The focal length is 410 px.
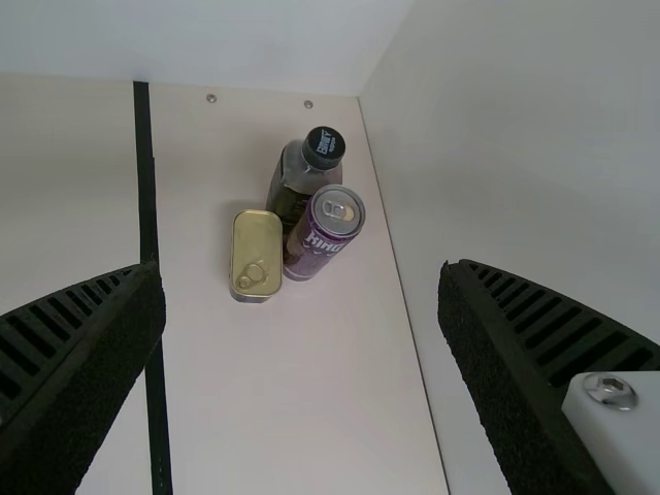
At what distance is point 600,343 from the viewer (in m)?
0.073

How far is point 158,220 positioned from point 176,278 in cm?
7.6

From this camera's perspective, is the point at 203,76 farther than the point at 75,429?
Yes

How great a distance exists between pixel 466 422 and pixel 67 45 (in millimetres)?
624

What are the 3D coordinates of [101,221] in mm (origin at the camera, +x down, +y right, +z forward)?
(-29, -259, 455)

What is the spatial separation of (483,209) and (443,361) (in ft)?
0.618

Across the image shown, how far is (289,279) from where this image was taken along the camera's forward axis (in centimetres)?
50.2

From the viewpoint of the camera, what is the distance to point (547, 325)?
0.080 metres

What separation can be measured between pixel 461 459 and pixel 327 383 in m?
0.175

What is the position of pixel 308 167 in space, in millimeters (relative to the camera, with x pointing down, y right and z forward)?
(-78, -22, 400)

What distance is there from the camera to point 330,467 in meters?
0.441

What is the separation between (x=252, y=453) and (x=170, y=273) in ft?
0.702

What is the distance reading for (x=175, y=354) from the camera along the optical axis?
43.2 cm

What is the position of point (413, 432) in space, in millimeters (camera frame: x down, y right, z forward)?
(224, 99, 485)

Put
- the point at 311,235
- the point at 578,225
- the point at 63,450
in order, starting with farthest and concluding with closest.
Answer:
the point at 311,235
the point at 578,225
the point at 63,450

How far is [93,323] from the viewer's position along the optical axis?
79mm

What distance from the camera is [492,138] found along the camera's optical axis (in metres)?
0.393

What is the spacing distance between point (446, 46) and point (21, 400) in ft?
1.602

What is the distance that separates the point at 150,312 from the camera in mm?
99

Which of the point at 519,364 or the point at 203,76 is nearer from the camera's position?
the point at 519,364

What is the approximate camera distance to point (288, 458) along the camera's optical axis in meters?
0.431

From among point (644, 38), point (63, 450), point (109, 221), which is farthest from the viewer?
point (109, 221)
